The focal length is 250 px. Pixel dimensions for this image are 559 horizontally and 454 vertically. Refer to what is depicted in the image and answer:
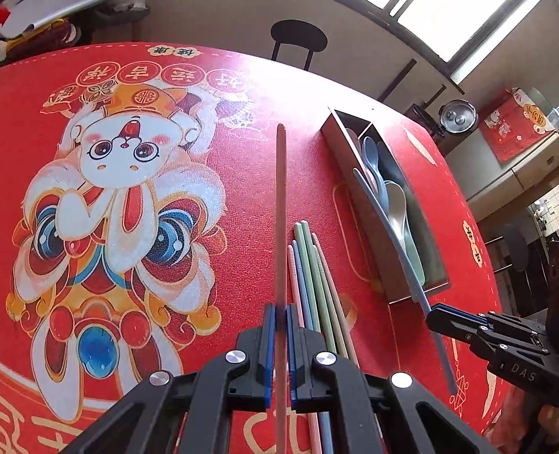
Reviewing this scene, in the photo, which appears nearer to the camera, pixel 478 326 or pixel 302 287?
pixel 478 326

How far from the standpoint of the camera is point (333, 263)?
0.796 ft

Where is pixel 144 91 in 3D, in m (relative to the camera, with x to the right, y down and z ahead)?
(-0.180, -0.186, 0.260)

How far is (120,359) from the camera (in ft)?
0.426

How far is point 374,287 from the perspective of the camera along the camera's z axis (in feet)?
0.817

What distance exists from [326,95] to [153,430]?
1.692 ft

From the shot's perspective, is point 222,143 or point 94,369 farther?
point 222,143

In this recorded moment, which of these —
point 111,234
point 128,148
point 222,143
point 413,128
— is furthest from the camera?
point 413,128

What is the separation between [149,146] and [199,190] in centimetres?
7.9

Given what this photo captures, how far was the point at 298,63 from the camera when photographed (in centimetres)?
106.3

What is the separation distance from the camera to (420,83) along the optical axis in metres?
1.175

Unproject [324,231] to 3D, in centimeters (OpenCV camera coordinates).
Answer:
(4.8, 0.4, 25.8)

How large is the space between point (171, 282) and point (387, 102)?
5.333 feet

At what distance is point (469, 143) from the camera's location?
1.366m

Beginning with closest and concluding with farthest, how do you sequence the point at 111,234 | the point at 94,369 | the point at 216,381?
the point at 216,381 → the point at 94,369 → the point at 111,234

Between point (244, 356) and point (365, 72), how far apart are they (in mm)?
1483

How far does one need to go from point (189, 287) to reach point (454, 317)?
205mm

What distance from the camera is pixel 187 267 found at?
7.26 inches

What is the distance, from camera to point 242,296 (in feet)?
0.628

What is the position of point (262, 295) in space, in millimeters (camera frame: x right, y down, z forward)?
(-14, 56, 199)

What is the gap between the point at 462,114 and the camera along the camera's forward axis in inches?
43.62

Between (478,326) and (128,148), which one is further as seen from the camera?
(128,148)

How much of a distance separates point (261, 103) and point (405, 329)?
357 millimetres
